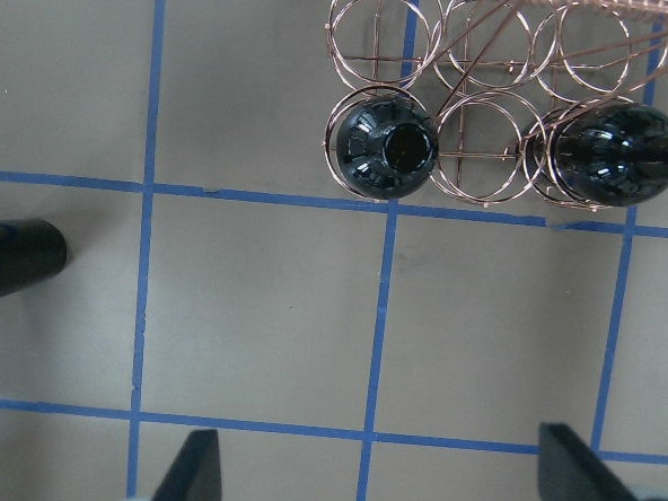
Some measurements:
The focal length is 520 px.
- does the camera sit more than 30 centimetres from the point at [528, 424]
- yes
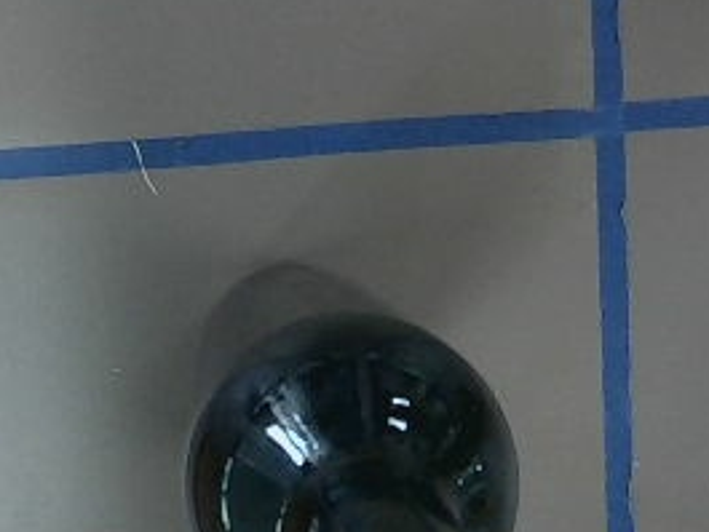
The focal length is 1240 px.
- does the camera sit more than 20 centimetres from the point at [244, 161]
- yes
